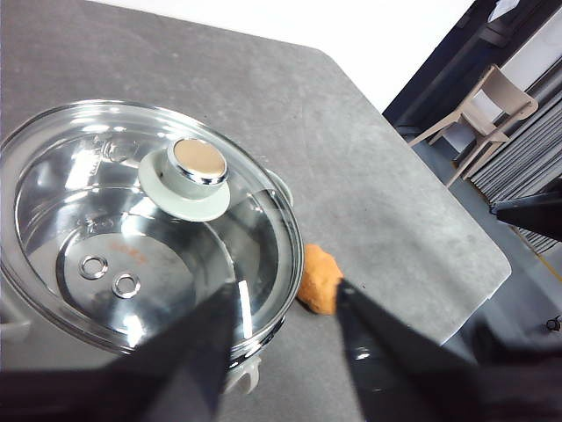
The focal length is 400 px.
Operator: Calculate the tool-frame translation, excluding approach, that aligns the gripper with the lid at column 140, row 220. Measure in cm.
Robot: 15 left, 8 down
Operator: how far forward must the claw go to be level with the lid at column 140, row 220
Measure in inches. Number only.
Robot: 10
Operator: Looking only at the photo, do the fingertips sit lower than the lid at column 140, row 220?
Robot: yes
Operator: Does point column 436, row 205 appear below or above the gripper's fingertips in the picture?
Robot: above
